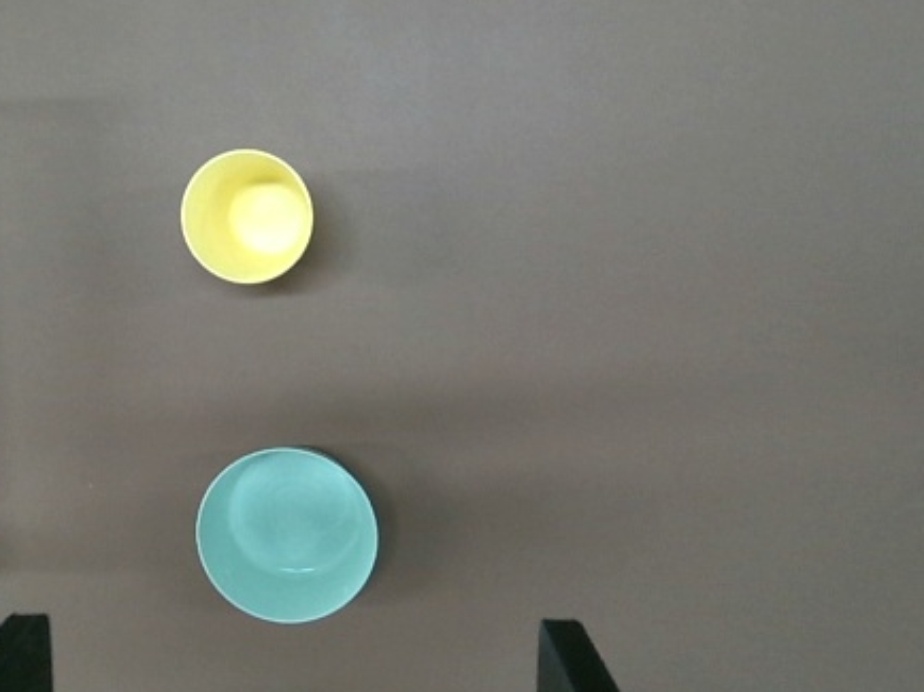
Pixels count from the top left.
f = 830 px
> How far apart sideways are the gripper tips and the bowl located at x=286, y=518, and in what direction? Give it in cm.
Left: 3.7 cm
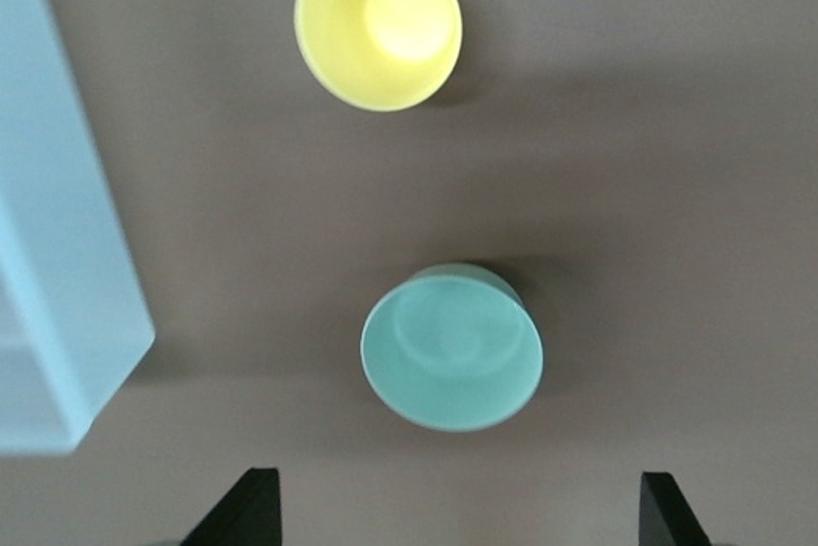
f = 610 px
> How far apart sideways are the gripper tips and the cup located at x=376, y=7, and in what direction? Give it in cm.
Left: 6.2 cm
